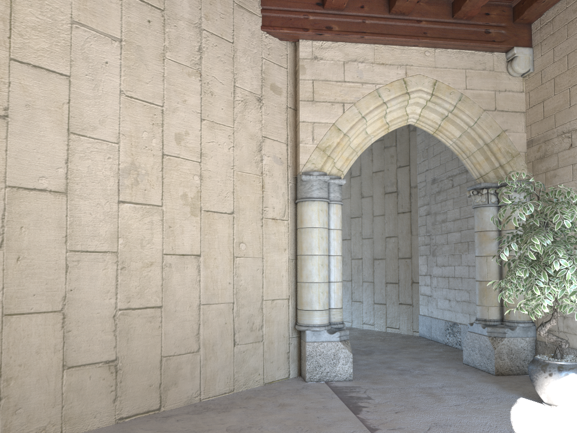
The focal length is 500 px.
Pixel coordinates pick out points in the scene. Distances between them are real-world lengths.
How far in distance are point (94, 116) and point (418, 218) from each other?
507 cm

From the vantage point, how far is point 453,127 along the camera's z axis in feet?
15.3

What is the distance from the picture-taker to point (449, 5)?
14.6ft

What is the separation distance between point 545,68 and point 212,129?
295 cm

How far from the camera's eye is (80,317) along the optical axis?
289 cm

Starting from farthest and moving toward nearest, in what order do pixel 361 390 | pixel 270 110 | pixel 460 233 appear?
pixel 460 233, pixel 270 110, pixel 361 390

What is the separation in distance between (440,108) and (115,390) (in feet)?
11.8

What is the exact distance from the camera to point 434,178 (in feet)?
21.5

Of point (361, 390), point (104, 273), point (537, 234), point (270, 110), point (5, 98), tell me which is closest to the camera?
point (5, 98)

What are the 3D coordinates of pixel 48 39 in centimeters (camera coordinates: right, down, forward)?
(-135, -113, 281)

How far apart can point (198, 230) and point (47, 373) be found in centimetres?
134

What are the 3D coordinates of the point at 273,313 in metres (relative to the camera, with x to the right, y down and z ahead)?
(-0.12, 0.61, 4.16)

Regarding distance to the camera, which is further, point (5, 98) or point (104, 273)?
point (104, 273)

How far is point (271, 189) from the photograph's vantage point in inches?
165

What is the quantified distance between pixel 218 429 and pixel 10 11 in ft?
8.44

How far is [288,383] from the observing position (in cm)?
411

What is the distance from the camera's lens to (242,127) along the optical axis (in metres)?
3.96

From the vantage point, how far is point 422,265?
6923 mm

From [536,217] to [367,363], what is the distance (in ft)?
7.47

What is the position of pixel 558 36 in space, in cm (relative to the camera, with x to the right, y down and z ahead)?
(226, -170, 419)

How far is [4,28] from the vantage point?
8.64 ft

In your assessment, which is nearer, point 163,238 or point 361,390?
point 163,238

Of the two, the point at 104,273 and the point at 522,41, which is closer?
the point at 104,273
